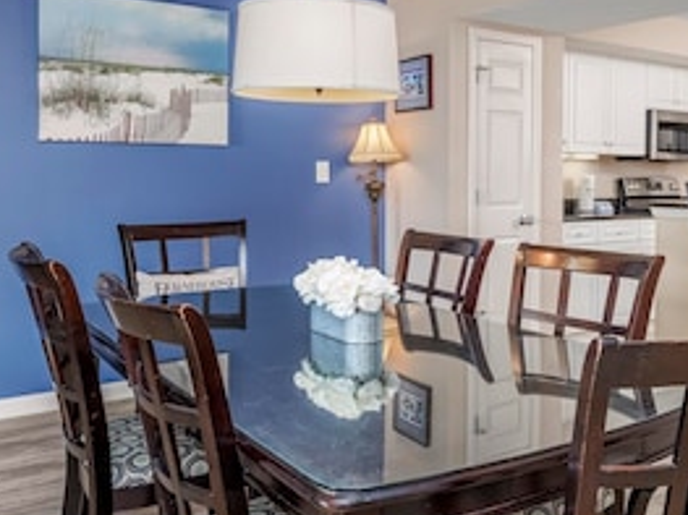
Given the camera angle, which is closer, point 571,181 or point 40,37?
point 40,37

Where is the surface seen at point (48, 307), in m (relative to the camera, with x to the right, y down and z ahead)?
(-0.67, 0.11, 1.97)

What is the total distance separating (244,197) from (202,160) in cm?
30

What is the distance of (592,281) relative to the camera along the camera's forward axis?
490 cm

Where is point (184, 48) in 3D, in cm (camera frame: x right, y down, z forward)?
(-81, -111, 417)

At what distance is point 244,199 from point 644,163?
10.7ft

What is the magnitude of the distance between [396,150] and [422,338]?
2536 mm

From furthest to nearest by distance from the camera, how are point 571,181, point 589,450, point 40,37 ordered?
point 571,181 → point 40,37 → point 589,450

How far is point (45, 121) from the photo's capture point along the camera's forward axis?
3.92 metres

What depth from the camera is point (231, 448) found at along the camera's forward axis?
4.46 ft

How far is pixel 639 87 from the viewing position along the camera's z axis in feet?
17.9

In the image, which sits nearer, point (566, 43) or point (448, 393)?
point (448, 393)

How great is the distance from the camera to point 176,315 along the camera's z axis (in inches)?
50.3

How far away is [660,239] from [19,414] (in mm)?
3251

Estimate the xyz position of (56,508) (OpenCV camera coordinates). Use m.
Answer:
(-0.95, 0.84, 2.93)

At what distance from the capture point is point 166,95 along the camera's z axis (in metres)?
4.15

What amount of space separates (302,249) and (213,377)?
3.29 metres

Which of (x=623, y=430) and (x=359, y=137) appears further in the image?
(x=359, y=137)

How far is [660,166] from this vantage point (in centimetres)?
593

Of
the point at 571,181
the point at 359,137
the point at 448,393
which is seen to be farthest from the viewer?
the point at 571,181

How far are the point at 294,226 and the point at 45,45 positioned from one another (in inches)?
61.1

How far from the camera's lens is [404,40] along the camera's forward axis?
465 centimetres

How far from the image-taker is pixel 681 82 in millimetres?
5670
